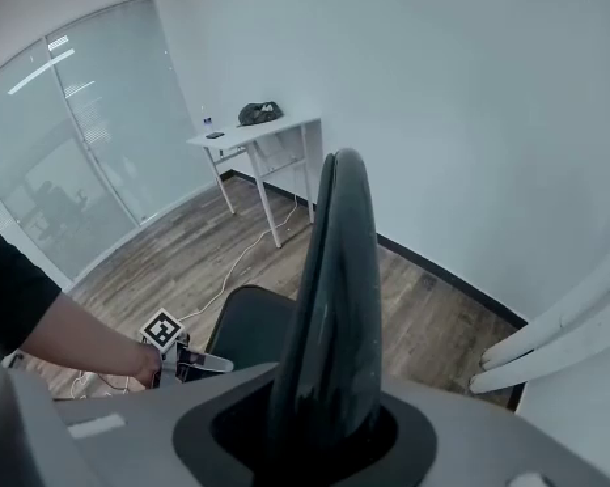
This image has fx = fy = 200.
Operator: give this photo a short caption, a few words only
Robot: gripper view of an office room
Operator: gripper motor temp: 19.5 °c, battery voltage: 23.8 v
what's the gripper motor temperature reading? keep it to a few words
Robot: 19.5 °c
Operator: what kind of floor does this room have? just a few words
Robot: brown wood-look planks
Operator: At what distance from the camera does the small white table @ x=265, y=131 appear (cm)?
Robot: 102 centimeters.
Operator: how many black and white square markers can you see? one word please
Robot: one
